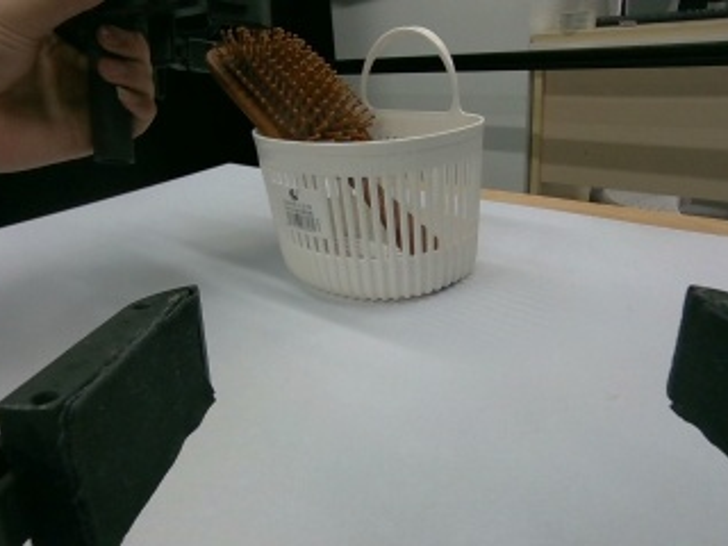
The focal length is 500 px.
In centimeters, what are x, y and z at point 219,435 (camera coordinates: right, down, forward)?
(-6.3, 7.1, 22.0)

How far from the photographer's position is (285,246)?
13.35 inches

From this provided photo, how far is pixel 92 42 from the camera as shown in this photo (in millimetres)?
307

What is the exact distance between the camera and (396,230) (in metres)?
0.29

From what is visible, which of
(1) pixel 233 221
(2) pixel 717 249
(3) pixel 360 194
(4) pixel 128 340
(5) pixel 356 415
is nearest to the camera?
(4) pixel 128 340

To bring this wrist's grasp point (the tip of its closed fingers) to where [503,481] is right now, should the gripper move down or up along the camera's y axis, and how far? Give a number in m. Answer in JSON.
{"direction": "down", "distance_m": 0.071}

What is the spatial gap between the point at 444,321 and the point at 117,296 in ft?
0.77

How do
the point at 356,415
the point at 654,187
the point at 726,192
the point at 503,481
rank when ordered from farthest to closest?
the point at 654,187, the point at 726,192, the point at 356,415, the point at 503,481

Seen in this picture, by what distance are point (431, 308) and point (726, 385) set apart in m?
0.22

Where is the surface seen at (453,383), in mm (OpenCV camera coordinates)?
(43, 53, 234)

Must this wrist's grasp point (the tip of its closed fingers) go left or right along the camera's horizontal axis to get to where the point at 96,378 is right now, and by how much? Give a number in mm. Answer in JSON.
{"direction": "left", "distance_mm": 48}

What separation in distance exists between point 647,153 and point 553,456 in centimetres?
135.2

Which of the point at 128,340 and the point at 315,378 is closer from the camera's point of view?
the point at 128,340

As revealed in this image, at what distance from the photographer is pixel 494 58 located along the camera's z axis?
113.4 cm

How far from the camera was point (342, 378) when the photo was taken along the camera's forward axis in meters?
0.25

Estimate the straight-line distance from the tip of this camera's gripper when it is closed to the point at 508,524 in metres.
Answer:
0.10

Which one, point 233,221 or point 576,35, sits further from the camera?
point 576,35

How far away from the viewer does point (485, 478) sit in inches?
7.18

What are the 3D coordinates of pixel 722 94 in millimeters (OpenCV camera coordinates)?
(849, -423, 1114)

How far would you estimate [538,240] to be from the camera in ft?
1.25

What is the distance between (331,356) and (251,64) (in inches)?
8.29

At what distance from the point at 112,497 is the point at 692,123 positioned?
4.803 ft

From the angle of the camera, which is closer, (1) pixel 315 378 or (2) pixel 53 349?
(1) pixel 315 378

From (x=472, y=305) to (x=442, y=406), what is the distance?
9.3 cm

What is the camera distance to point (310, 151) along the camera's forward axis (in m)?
0.28

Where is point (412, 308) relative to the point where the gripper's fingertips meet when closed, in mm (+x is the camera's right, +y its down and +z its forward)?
(15, 15, 192)

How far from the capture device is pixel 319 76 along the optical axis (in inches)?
13.97
